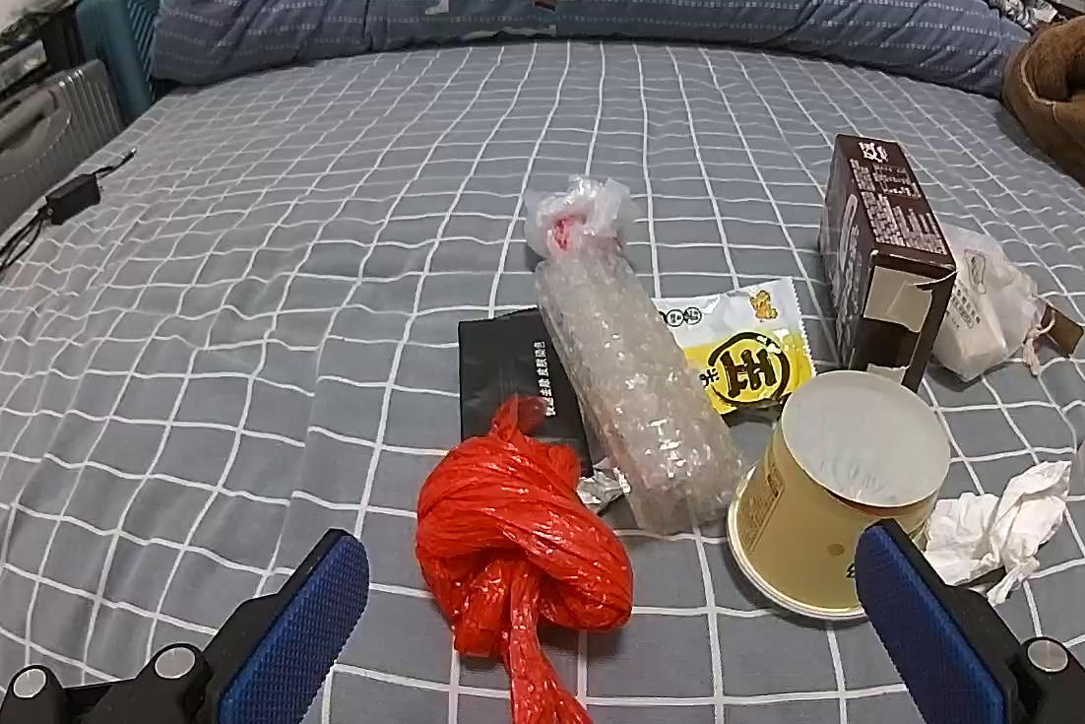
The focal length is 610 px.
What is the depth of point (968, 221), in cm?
46.1
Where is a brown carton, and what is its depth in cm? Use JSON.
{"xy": [886, 256], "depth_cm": 24.9}
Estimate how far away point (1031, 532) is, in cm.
20.2
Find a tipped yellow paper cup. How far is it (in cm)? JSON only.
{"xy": [832, 502], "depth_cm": 18.3}
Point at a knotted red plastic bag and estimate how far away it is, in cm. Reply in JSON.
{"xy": [522, 561], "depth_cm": 19.6}
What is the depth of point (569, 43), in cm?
82.4
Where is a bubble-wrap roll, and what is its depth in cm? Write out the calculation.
Location: (630, 374)
Opposite edges: (572, 384), (675, 339)
Size in pixels = sqrt((675 - 572)^2 + (384 - 339)^2) = 112 px
Actual size ≈ 4.9 cm
Depth = focal length * actual size / size in pixels = 610 * 4.9 / 112 = 26.7 cm
